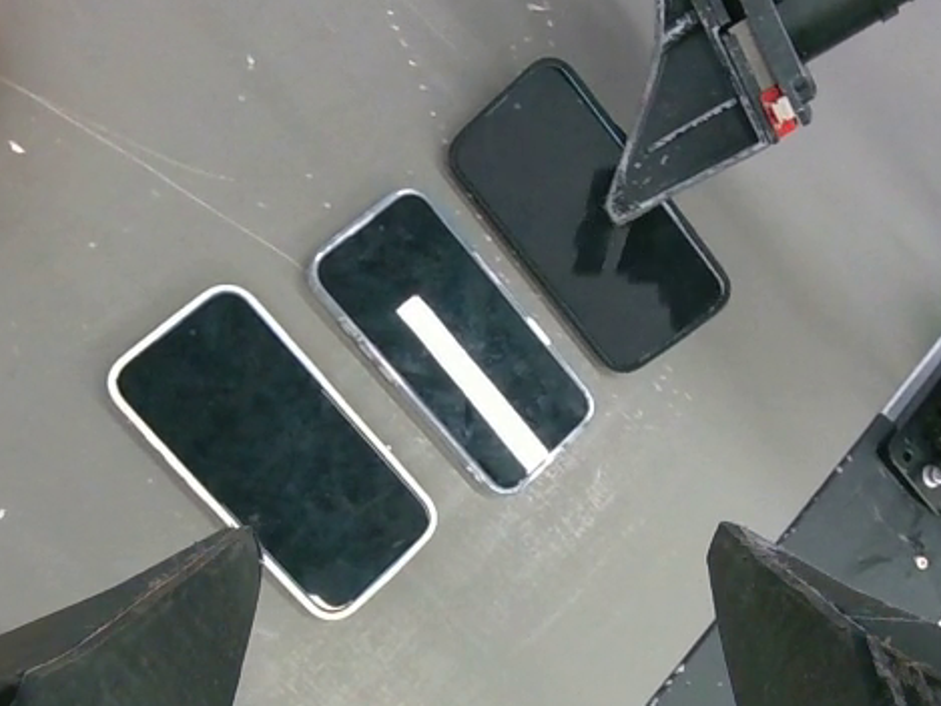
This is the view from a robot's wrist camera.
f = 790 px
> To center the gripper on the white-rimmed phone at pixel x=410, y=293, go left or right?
left
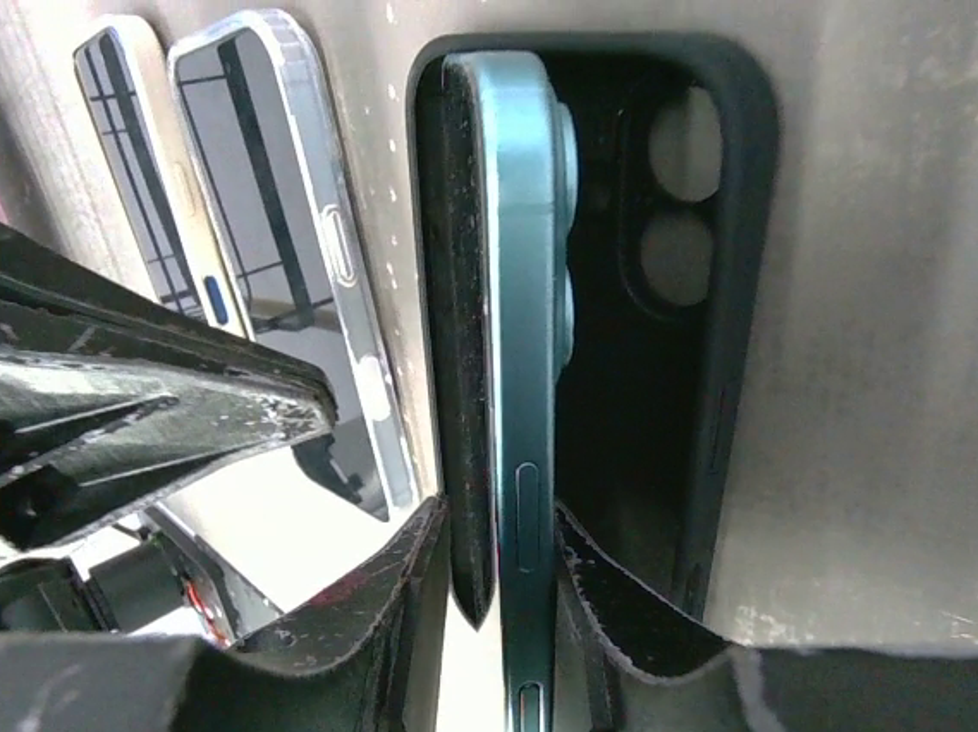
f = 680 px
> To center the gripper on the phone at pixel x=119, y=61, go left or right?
left
